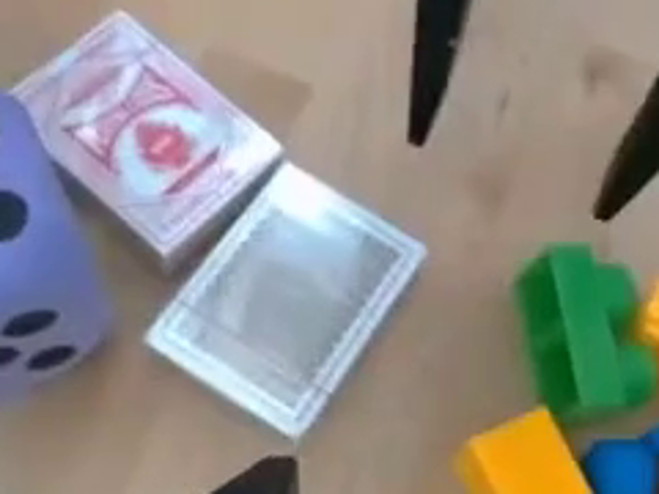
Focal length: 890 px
Width across one of the blocks, please. Measure in cm.
Approximately 4.3 cm.
How far is the blocks from where the picture was taken (cm)?
I'd say 32.6 cm.
What is the maximum extent of the blocks (cm)?
It comes to about 6.7 cm.
